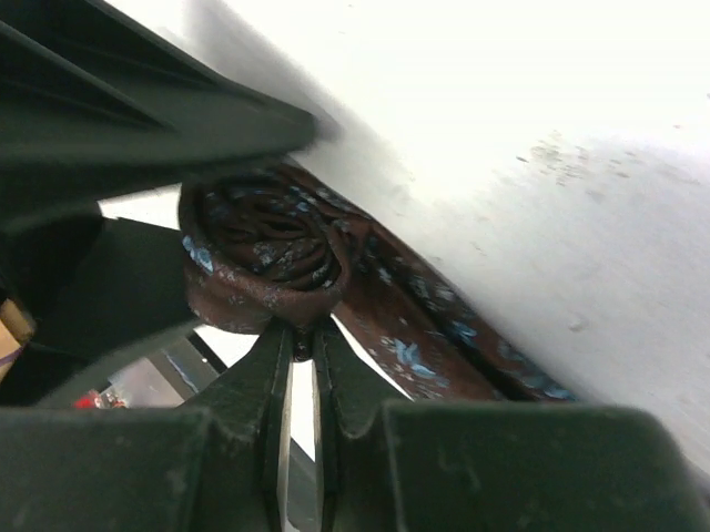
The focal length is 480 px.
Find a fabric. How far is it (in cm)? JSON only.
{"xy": [294, 255], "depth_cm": 12.9}
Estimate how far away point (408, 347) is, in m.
0.14
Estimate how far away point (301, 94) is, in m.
0.14
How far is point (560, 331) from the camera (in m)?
0.12
